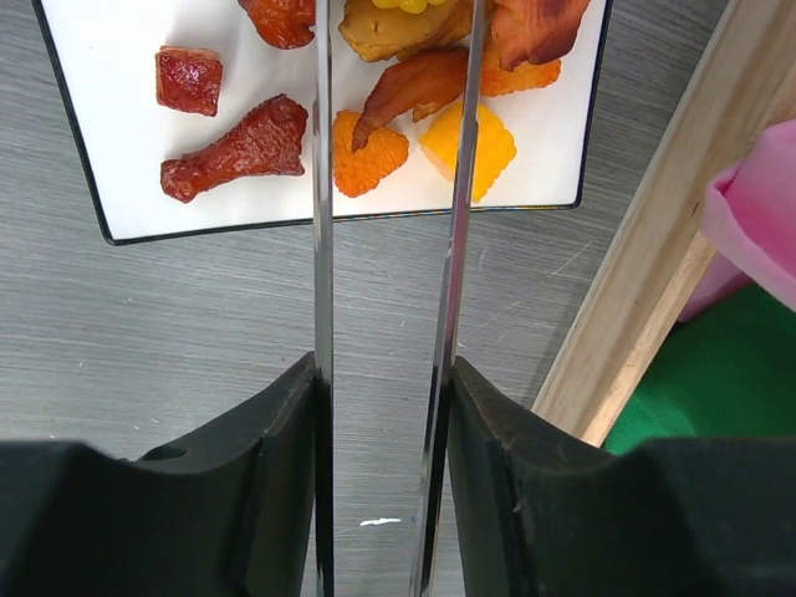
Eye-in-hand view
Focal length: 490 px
1. With the camera held level facing north, which way from centre lies the food at pixel (264, 146), east or west?
west
2. If something struck the wooden rack at pixel (741, 87) on its right as seen in the photo, would the wooden rack at pixel (741, 87) move toward the middle or the edge of the frame?
the middle
3. If you covered the half of the photo that doesn't show the part of the white plate at pixel (103, 42), which half would stay visible, right or left?
left
